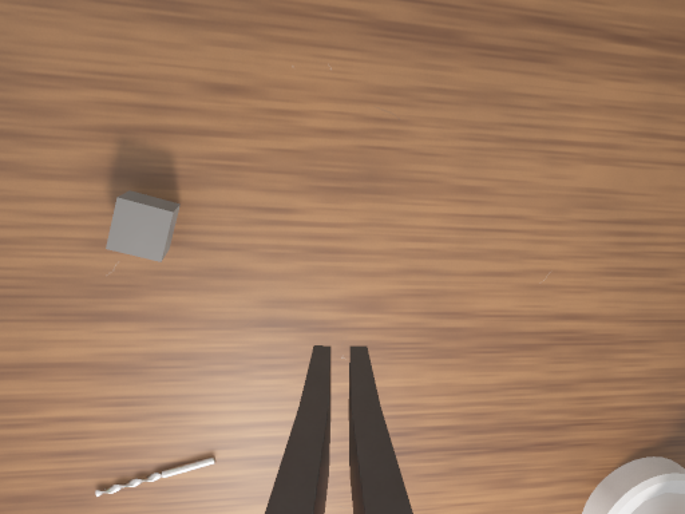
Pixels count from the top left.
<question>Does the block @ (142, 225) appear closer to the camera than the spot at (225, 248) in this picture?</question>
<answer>yes</answer>
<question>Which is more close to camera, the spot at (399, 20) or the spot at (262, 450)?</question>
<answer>the spot at (399, 20)</answer>
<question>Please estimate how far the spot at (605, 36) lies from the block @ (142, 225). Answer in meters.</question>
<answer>approximately 0.251 m</answer>
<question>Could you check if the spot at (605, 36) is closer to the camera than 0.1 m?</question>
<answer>no</answer>
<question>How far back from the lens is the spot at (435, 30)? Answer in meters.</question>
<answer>approximately 0.238 m</answer>
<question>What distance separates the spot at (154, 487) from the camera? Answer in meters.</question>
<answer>approximately 0.273 m</answer>
